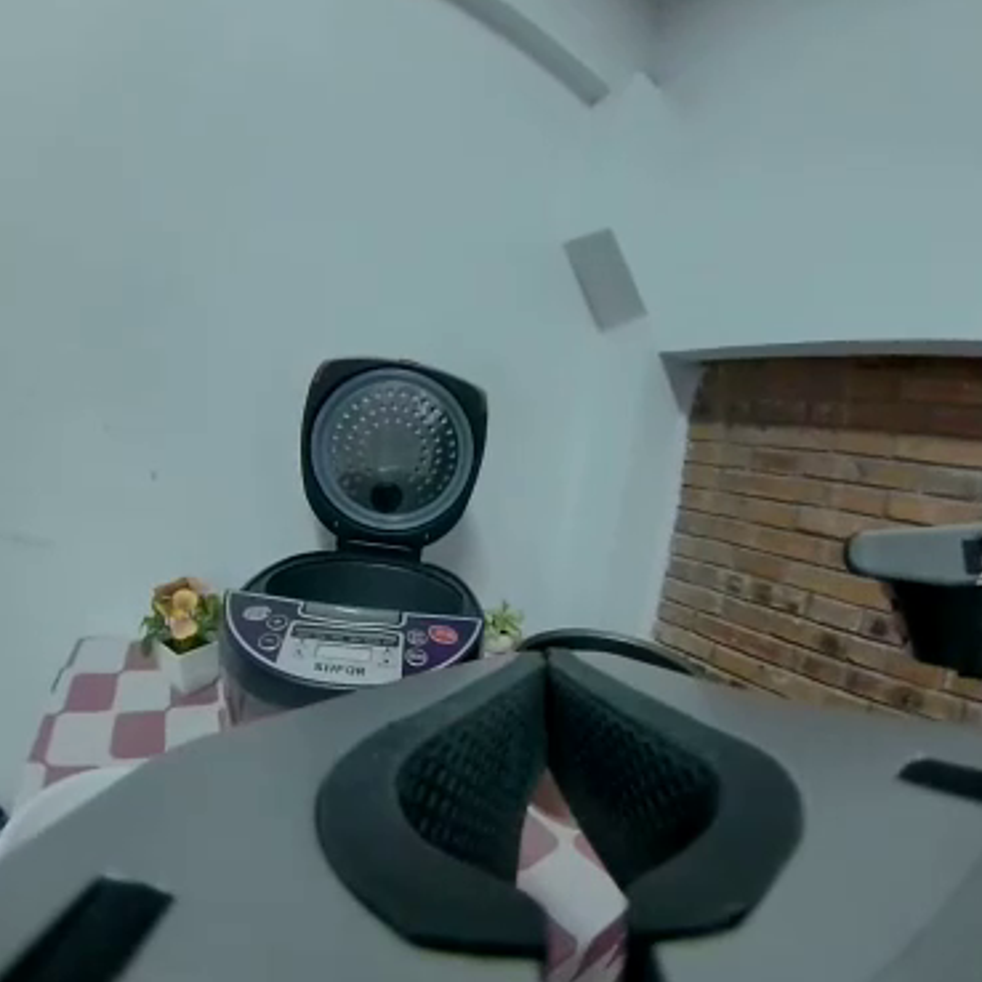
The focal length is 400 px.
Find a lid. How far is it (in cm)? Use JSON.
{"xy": [392, 435], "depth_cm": 55.7}
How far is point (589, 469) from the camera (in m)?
0.944
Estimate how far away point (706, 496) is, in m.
0.933
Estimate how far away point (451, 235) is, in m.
0.696
